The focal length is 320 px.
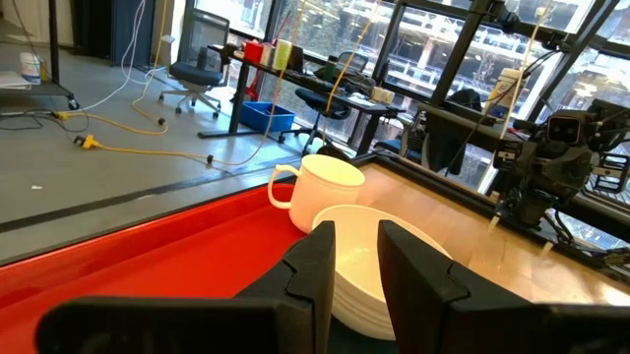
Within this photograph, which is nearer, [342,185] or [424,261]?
[424,261]

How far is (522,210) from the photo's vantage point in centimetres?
67.9

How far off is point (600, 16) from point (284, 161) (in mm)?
2308

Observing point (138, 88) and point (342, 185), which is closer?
point (342, 185)

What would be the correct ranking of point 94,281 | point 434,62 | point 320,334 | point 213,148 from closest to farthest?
point 320,334
point 94,281
point 213,148
point 434,62

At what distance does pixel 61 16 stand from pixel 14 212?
3.423 meters

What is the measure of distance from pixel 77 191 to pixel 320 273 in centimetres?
216.7

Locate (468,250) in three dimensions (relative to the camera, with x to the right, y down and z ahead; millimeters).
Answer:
(261, 122, 551)

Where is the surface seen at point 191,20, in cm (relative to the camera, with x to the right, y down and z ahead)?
(-142.3, -180.0, 355.2)

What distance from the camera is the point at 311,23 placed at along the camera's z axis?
369.2cm

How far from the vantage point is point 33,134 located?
84.79 inches

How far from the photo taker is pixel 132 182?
1987 mm

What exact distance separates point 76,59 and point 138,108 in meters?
1.656

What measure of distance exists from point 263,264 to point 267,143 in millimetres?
3023

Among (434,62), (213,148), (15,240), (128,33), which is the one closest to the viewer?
(15,240)

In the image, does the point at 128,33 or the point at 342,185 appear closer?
the point at 342,185

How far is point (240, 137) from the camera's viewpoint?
3.247 meters

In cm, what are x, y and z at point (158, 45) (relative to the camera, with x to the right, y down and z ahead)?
(-204.7, -173.1, 406.5)

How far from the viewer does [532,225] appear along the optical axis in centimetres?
67.8

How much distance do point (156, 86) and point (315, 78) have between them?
2.526 m

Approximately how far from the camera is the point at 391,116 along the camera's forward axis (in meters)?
2.363

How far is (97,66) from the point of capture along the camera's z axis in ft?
12.892

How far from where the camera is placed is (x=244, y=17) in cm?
411.3
